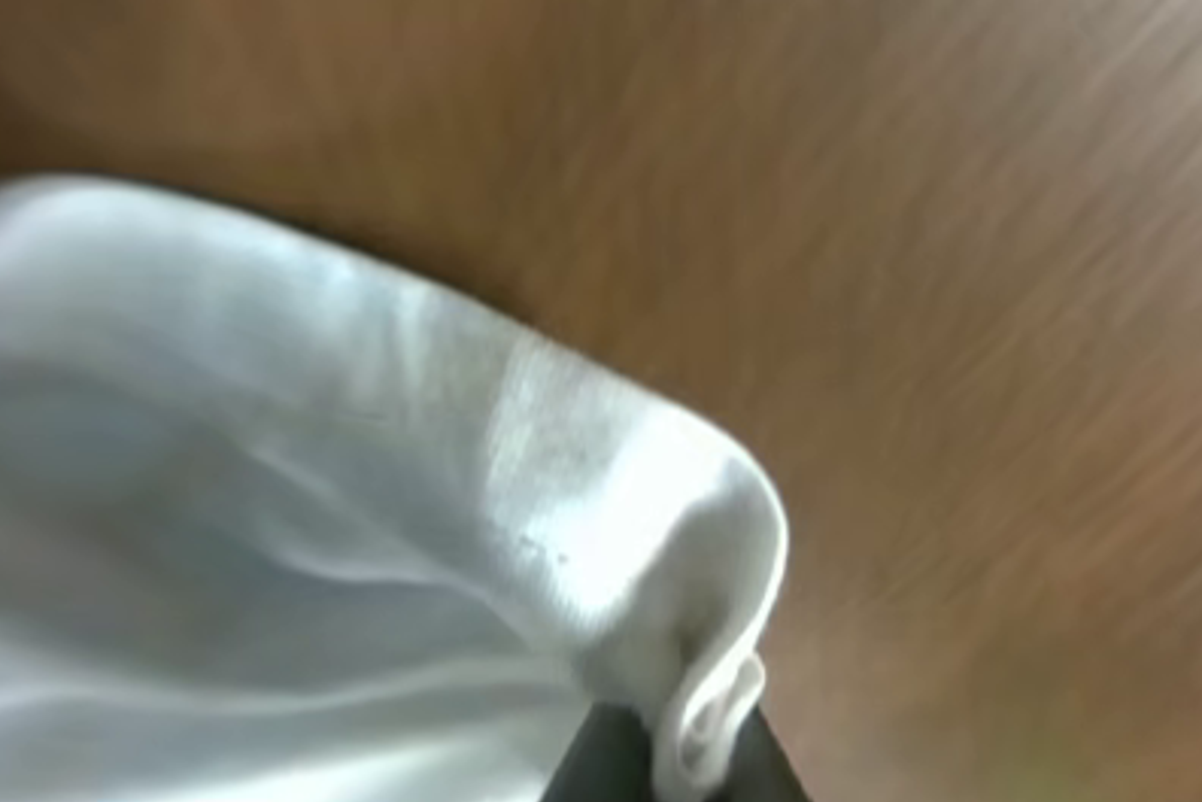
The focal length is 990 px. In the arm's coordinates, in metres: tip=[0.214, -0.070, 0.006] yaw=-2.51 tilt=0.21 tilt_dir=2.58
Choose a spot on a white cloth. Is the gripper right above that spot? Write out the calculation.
White cloth: at (204, 539)
Spot straight below the gripper: (663, 660)
Gap right in the picture ~ -0.044 m
Gap up in the picture ~ 0.015 m
Picture right, in the arm's axes = (cos(yaw), sin(yaw)) = (cos(-2.51), sin(-2.51)) = (-0.807, -0.590)
Picture up, in the arm's axes = (-sin(yaw), cos(yaw)) = (0.590, -0.807)
Move = gap right * picture right + gap up * picture up = -0.044 * (-0.807, -0.590) + 0.015 * (0.590, -0.807) = (0.044, 0.014) m
Goal = tip + move = (0.214, -0.070) + (0.044, 0.014) = (0.258, -0.056) m
Length of the move = sqrt(0.044**2 + 0.014**2) = 0.046 m
Lined up (within 0.02 m)? 0.046 >= 0.02, so no
